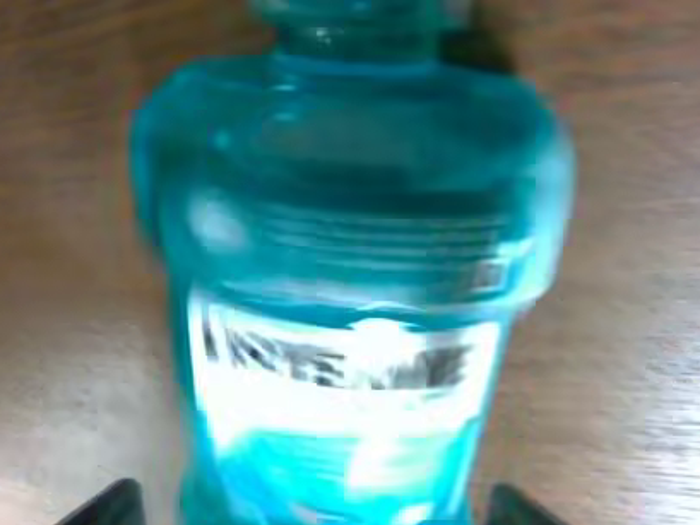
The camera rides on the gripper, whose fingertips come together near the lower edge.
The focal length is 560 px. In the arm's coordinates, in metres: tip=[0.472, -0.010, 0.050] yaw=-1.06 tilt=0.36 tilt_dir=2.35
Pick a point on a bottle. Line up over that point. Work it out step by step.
Bottle: pixel (343, 344)
Where the gripper would land: (334, 457)
Offset right in the image ≈ 0.001 m
Offset up in the image ≈ 0.024 m
Image right, in the arm's axes = (cos(yaw), sin(yaw)) = (cos(-1.06), sin(-1.06)) = (0.489, -0.872)
Image up, in the arm's axes = (-sin(yaw), cos(yaw)) = (0.872, 0.489)
Move = offset right · image right + offset up · image up = 0.001 · (0.489, -0.872) + 0.024 · (0.872, 0.489) = (0.021, 0.011) m
Goal = tip + move = (0.472, -0.010) + (0.021, 0.011) = (0.493, 0.001) m
Length of the move = √(0.021² + 0.011²) = 0.024 m
Already lined up (within 0.02 m)? 0.024 ≥ 0.02, so no
